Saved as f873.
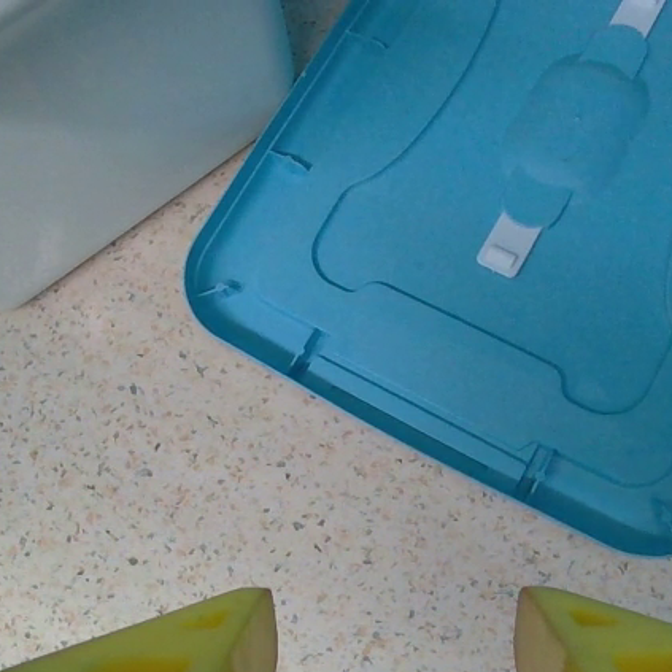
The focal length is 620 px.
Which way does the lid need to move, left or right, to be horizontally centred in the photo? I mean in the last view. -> Left.
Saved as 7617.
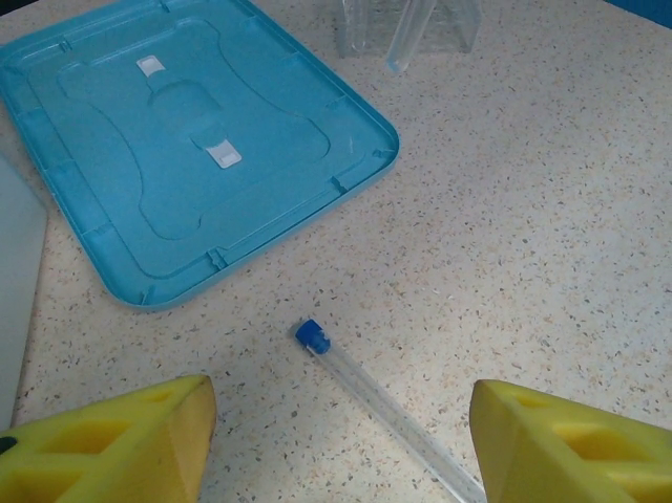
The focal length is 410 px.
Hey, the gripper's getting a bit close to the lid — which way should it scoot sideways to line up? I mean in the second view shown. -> Left.
